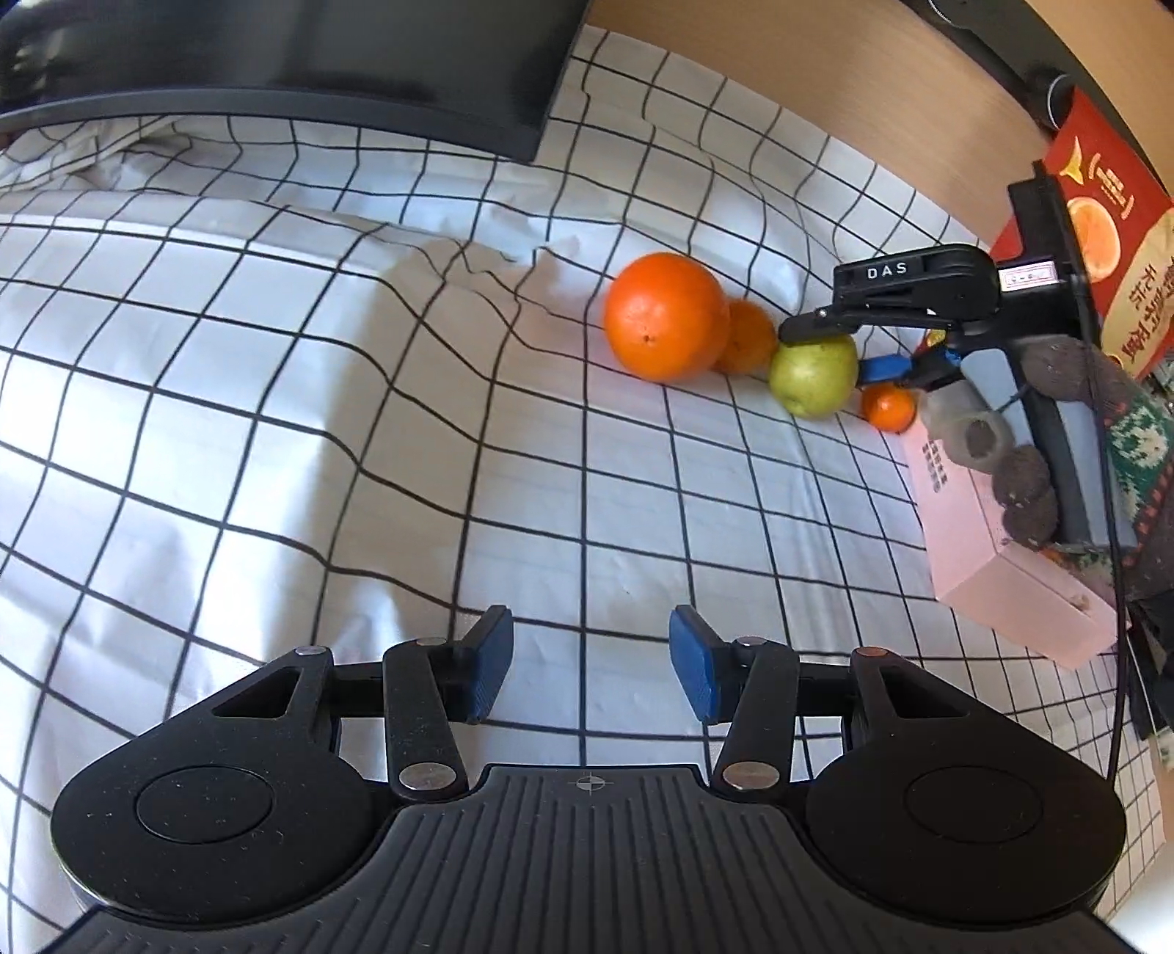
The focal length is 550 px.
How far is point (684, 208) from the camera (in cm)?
34.1
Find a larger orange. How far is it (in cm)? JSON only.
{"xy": [666, 312], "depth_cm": 26.2}
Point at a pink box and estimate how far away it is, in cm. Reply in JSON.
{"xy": [1000, 584], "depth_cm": 25.7}
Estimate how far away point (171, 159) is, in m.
0.252
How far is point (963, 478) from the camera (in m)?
0.296
